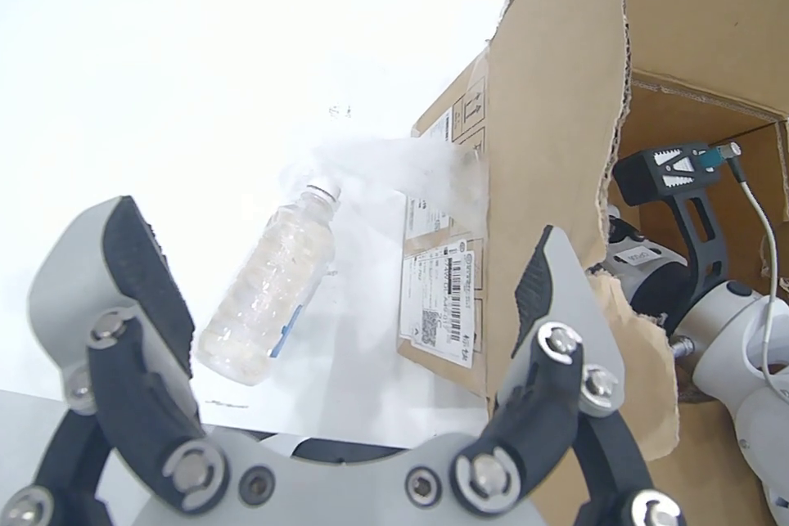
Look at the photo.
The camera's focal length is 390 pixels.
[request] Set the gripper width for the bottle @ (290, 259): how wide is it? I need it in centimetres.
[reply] 6.2 centimetres
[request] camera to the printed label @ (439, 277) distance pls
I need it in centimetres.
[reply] 29.3 centimetres
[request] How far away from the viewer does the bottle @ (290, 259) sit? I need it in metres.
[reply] 0.328 metres
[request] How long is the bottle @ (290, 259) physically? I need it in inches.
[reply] 7.2 inches
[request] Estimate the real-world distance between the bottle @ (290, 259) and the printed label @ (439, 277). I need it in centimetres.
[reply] 12.2 centimetres
